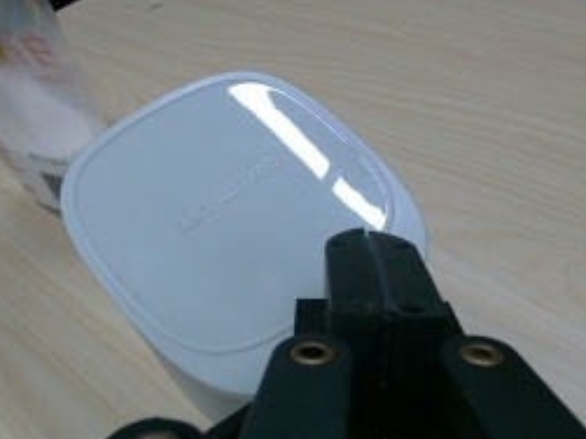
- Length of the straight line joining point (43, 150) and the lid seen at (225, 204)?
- 6.1 in
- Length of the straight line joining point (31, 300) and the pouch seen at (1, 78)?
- 4.8 in
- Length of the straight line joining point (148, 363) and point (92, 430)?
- 1.5 in
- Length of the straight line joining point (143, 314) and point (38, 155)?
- 6.9 in
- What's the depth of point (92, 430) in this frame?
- 8.9 in
